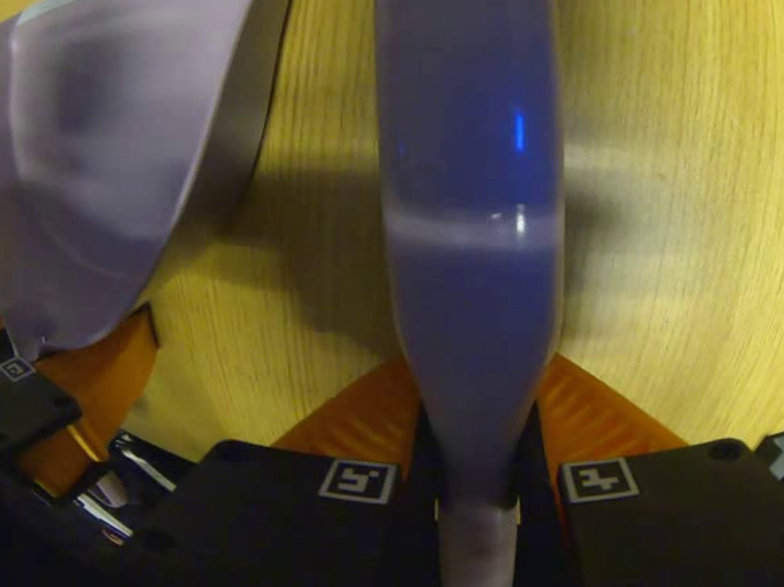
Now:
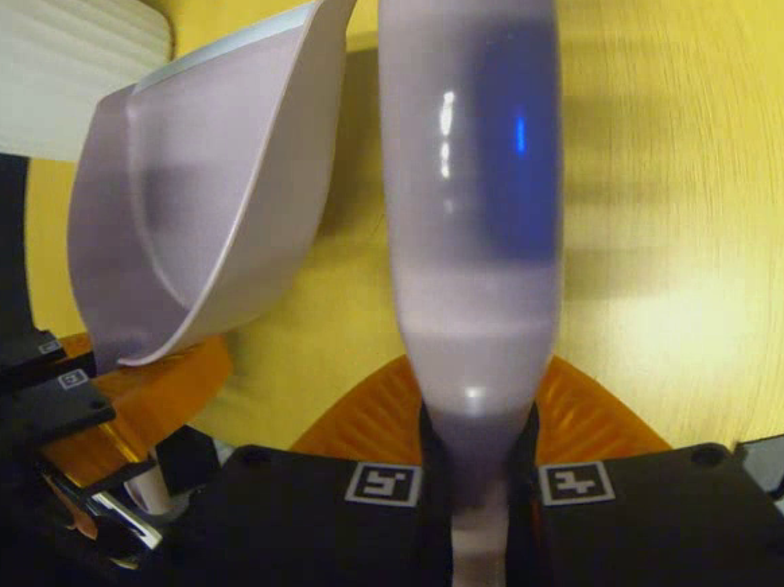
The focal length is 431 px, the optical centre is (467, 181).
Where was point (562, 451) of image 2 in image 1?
on the gripper
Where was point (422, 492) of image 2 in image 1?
on the gripper
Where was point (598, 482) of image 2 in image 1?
on the gripper
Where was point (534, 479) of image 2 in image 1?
on the gripper
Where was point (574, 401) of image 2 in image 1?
on the gripper
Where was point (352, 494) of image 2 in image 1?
on the gripper
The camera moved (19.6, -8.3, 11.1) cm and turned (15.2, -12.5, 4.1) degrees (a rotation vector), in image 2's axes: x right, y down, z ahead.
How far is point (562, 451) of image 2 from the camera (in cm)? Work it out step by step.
Same point in image 1: it moves with the camera, so can't triangulate
Depth: about 7.9 cm
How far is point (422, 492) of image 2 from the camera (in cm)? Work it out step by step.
Same point in image 1: it moves with the camera, so can't triangulate
Depth: about 6.1 cm
